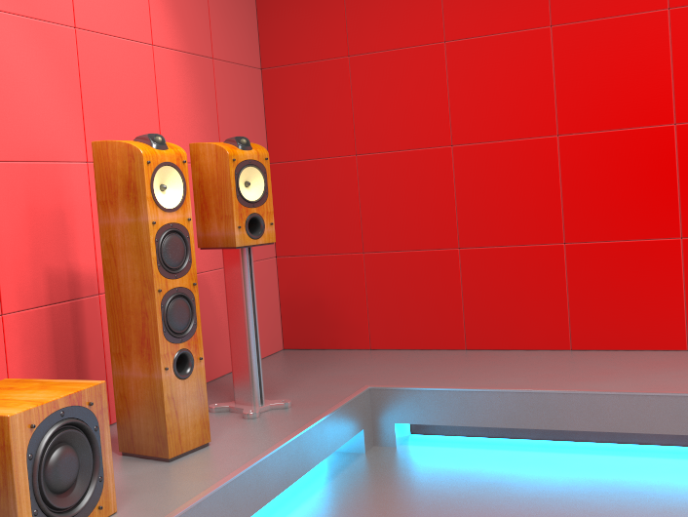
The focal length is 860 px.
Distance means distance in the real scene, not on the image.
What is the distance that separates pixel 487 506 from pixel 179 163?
4.96ft

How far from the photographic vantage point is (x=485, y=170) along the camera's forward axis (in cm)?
415

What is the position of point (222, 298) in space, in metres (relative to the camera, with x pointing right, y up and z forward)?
(-0.58, -0.19, 4.08)

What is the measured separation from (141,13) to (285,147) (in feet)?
3.93

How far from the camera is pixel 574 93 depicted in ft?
13.0

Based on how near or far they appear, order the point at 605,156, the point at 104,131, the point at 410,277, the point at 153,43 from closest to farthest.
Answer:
1. the point at 104,131
2. the point at 153,43
3. the point at 605,156
4. the point at 410,277

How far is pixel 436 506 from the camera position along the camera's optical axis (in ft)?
9.53

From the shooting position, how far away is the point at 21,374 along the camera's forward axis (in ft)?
9.34

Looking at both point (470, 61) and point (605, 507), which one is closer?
point (605, 507)

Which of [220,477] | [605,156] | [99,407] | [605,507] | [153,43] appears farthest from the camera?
[605,156]

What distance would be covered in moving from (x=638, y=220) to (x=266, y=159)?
1.74 meters

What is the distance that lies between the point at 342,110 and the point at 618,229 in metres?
1.46

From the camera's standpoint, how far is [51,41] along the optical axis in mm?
3039

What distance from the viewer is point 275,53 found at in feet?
14.8

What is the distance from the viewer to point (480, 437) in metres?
3.66

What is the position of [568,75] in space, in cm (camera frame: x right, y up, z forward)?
(102, 83, 397)

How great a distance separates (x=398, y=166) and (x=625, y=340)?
135 centimetres

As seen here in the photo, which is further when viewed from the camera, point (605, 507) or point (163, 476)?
point (605, 507)

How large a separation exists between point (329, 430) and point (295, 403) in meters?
0.25

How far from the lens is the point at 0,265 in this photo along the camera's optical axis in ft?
9.10

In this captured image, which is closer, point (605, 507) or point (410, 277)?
point (605, 507)

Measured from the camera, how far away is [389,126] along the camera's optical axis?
431 centimetres

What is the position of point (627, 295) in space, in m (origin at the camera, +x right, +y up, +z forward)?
(1.28, -0.16, 3.97)
